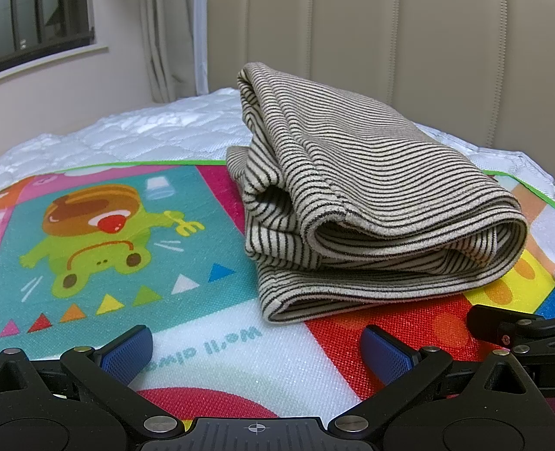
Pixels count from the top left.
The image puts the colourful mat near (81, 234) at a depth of 219 mm.
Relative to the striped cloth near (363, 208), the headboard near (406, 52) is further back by 330 mm.
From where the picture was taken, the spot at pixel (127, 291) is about 175 mm away.
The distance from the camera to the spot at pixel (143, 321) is 159 mm.
